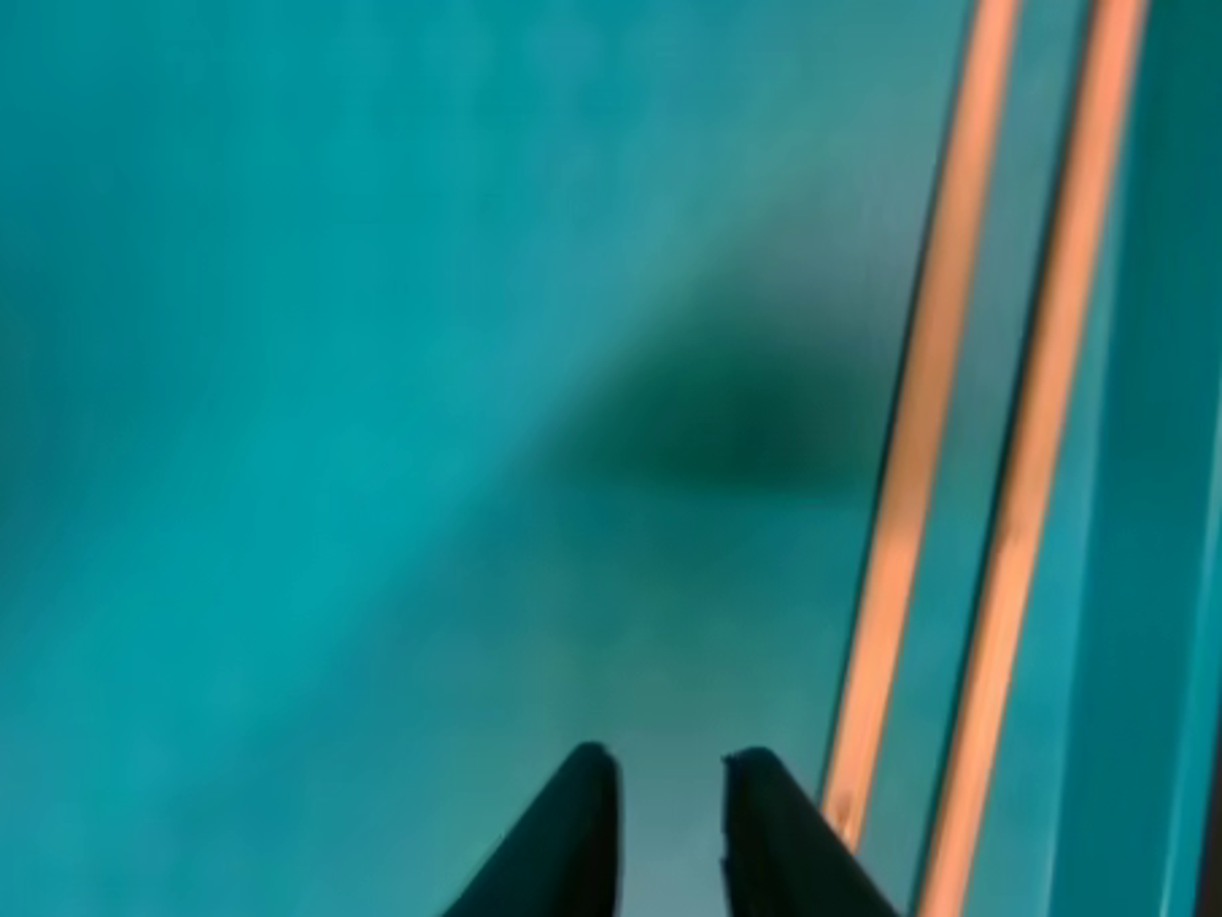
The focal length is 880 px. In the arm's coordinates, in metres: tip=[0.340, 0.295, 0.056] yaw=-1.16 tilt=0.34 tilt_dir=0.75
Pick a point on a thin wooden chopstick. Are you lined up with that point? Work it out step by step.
Thin wooden chopstick: at (1034, 462)
Spot straight below the gripper: (709, 638)
Gap right in the picture ≈ 0.052 m
Gap up in the picture ≈ 0.033 m
Picture right, in the arm's axes = (cos(yaw), sin(yaw)) = (cos(-1.16), sin(-1.16)) = (0.399, -0.917)
Picture up, in the arm's axes = (-sin(yaw), cos(yaw)) = (0.917, 0.399)
Move = gap right · picture right + gap up · picture up = 0.052 · (0.399, -0.917) + 0.033 · (0.917, 0.399) = (0.051, -0.035) m
New position = tip + move = (0.340, 0.295) + (0.051, -0.035) = (0.391, 0.260) m
Distance to move = √(0.051² + (-0.035)²) = 0.062 m
Lined up (within 0.02 m)? 0.062 ≥ 0.02, so no
